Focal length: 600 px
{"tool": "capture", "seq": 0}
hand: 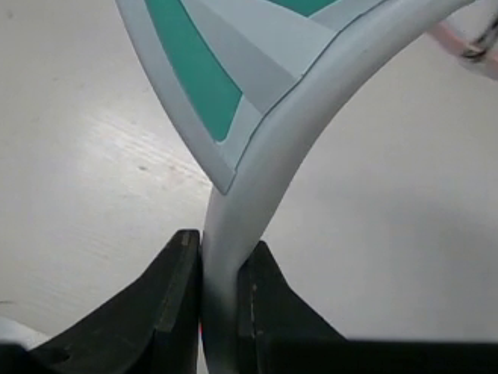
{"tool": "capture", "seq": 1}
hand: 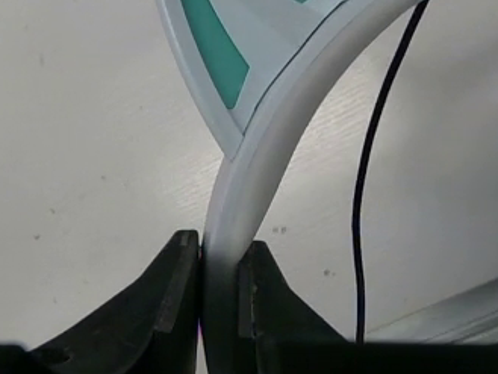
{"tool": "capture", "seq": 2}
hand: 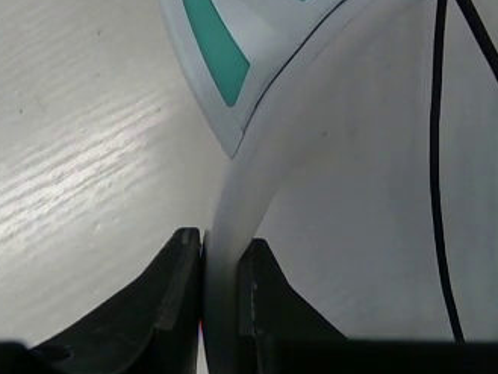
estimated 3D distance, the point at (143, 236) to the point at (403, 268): 90 millimetres.
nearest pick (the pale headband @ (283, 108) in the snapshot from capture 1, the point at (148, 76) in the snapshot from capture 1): The pale headband @ (283, 108) in the snapshot from capture 1.
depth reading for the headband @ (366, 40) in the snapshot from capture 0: 101 millimetres.
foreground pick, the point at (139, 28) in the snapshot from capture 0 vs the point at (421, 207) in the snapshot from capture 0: The point at (139, 28) in the snapshot from capture 0.
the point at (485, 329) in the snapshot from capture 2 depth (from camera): 212 millimetres.
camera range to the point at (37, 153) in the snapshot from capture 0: 512 millimetres.
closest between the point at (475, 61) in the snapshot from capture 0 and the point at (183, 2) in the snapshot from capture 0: The point at (183, 2) in the snapshot from capture 0.
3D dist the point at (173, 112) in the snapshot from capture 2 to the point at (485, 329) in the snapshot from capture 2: 134 millimetres.
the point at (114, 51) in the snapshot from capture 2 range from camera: 189 millimetres.
